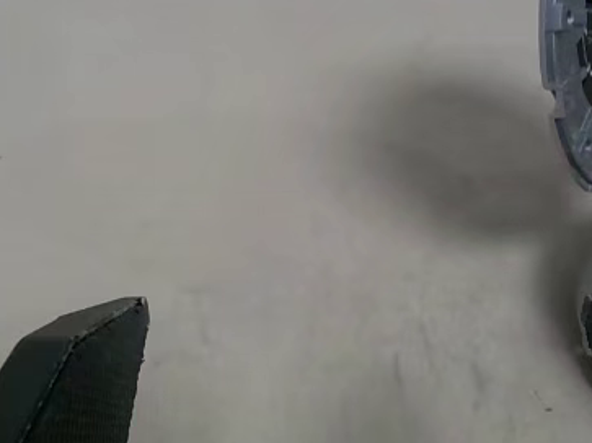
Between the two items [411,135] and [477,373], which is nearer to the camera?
[477,373]

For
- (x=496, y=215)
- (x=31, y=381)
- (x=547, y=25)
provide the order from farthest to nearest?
1. (x=496, y=215)
2. (x=547, y=25)
3. (x=31, y=381)

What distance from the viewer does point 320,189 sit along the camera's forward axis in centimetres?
17.8

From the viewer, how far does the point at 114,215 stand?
0.535 feet

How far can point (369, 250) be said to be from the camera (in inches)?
6.51

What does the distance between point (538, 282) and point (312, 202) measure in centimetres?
6.2

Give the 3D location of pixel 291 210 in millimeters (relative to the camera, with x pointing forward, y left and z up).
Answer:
(173, 1, 3)

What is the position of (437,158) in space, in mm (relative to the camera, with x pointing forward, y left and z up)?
(190, -41, 18)

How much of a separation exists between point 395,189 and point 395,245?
2.0cm

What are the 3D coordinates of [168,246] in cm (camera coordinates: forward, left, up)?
(15.9, 3.1, -0.6)

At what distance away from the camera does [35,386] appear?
0.067 meters

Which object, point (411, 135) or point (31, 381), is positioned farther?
point (411, 135)

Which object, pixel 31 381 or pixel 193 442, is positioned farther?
pixel 193 442

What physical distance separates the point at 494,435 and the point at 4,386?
3.99 inches

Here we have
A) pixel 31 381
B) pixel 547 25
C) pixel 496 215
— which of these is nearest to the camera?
pixel 31 381

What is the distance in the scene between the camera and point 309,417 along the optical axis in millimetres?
132

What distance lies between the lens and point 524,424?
0.135 metres

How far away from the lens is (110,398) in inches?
3.47

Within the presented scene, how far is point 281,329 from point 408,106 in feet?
0.300

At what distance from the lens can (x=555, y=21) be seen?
0.118 metres

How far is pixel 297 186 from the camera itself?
0.587 ft
